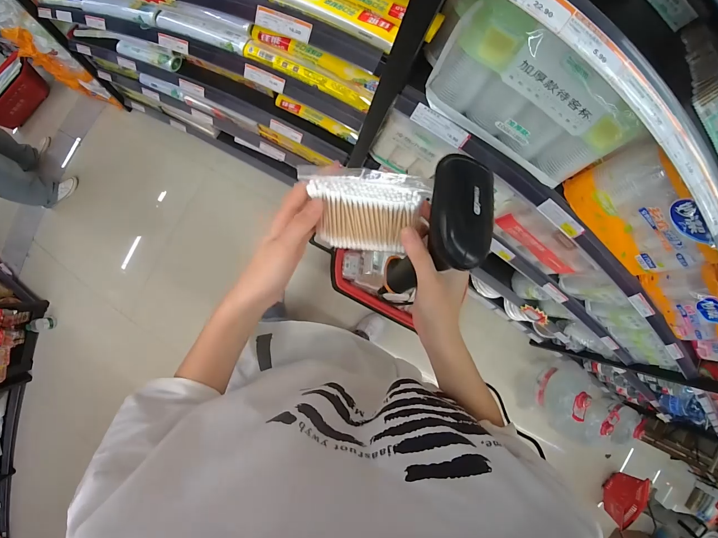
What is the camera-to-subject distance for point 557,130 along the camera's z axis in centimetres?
39.1

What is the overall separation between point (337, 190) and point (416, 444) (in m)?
0.236

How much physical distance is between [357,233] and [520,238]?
0.558 m

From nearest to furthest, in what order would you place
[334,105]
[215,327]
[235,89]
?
[215,327] < [334,105] < [235,89]

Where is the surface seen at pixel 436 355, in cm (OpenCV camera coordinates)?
(8.2, 8.8, 34.2)

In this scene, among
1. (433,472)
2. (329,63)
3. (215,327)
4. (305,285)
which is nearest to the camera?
(433,472)

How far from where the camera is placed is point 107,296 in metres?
1.227

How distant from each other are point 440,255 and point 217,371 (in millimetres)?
266

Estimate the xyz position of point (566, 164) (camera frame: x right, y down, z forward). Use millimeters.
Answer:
(320, -156, 433)

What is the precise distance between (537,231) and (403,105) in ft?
1.331

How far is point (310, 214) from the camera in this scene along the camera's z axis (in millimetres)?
302

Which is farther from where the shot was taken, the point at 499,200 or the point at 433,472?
the point at 499,200

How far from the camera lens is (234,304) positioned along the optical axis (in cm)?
30.8

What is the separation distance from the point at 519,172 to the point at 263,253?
0.434 metres

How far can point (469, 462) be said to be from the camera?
23.7 cm

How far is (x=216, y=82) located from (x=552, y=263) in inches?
39.41

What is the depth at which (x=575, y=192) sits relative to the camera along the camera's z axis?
47.3 centimetres

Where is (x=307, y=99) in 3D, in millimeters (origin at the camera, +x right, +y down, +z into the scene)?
(-96, -347, 632)

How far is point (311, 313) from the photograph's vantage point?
1475 millimetres

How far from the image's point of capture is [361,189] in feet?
0.994

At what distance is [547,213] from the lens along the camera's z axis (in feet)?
1.779

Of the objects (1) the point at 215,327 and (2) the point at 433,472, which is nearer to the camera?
(2) the point at 433,472

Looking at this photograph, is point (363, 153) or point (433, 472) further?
point (363, 153)
